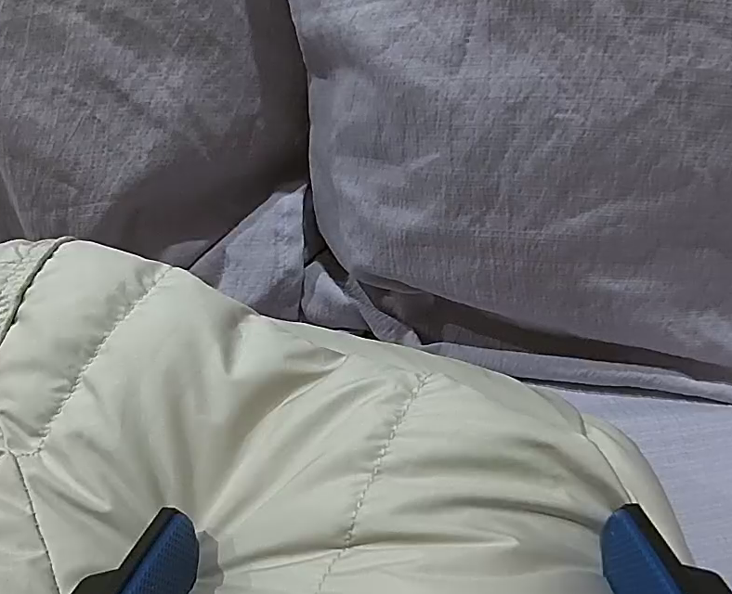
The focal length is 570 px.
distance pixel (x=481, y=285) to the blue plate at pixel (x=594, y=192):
no blue plate in this image
sensor-to-jacket at pixel (x=308, y=465) distance:
11.8 cm
